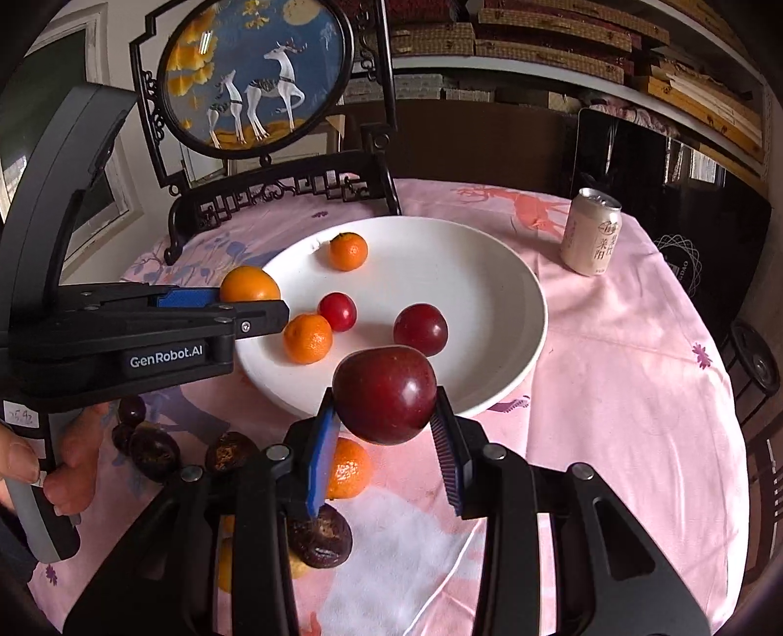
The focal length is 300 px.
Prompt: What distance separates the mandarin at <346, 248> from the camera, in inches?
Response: 11.2 inches.

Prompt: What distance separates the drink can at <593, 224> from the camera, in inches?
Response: 9.8 inches.

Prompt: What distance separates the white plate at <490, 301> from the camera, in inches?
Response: 10.0 inches.

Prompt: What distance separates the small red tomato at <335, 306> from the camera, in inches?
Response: 9.0 inches.

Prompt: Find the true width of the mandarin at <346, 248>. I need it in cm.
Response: 3.8 centimeters.

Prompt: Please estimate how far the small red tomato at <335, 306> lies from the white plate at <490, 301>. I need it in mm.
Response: 133 millimeters.

